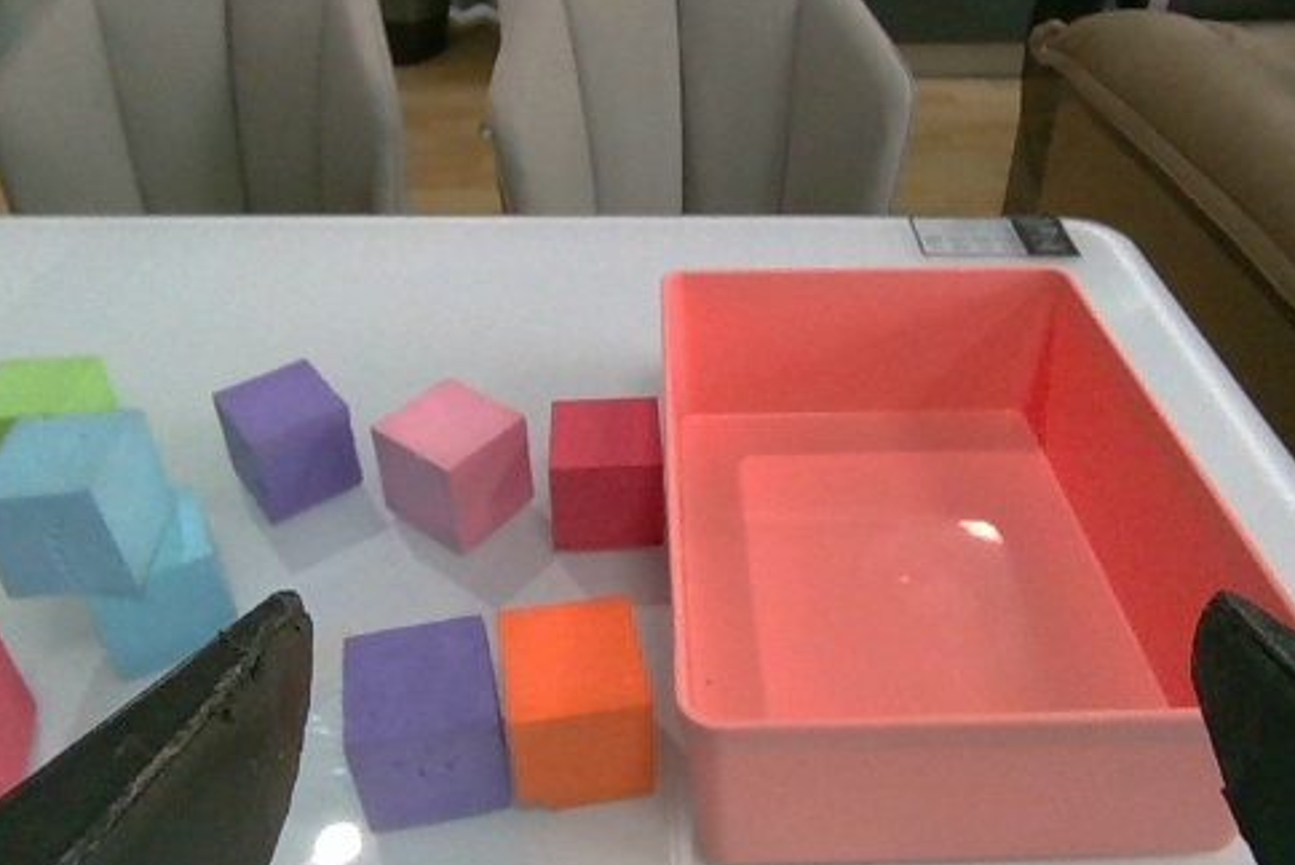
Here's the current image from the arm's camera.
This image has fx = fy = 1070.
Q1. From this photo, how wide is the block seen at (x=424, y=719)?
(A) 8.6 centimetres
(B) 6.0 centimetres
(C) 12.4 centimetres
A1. (B) 6.0 centimetres

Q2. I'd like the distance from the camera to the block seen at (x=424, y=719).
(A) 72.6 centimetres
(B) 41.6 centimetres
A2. (B) 41.6 centimetres

